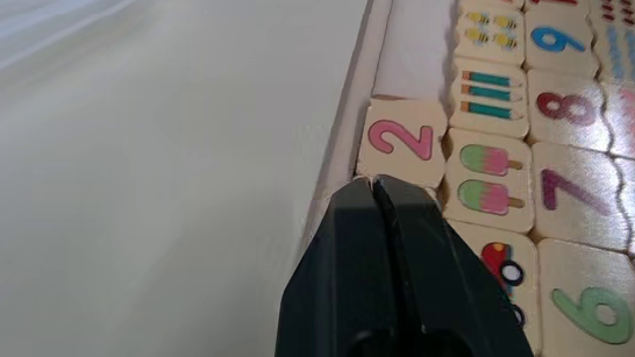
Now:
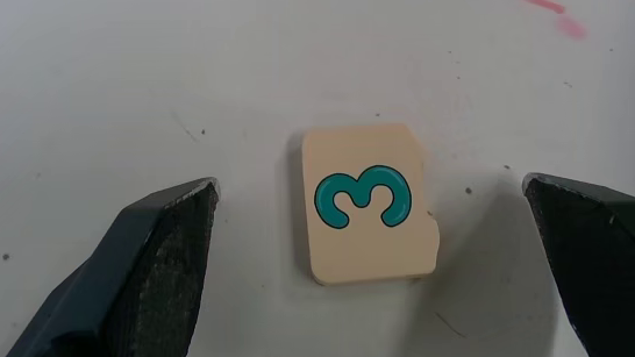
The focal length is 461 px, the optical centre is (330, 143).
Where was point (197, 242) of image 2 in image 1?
on the gripper
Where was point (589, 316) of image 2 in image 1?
on the gripper
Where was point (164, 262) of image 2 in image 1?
on the gripper
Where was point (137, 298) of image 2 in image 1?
on the gripper
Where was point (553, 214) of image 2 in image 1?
on the gripper
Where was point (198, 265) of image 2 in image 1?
on the gripper
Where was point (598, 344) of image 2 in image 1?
on the gripper
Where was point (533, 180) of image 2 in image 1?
on the gripper
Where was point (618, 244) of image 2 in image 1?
on the gripper
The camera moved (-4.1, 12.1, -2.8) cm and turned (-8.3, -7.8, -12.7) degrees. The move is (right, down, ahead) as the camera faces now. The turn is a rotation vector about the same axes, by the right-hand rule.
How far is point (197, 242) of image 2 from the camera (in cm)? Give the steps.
Same point in image 1: it moves with the camera, so can't triangulate
Estimated depth ≈ 8.8 cm
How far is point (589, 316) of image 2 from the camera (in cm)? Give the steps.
Same point in image 1: it moves with the camera, so can't triangulate
Estimated depth ≈ 7.8 cm
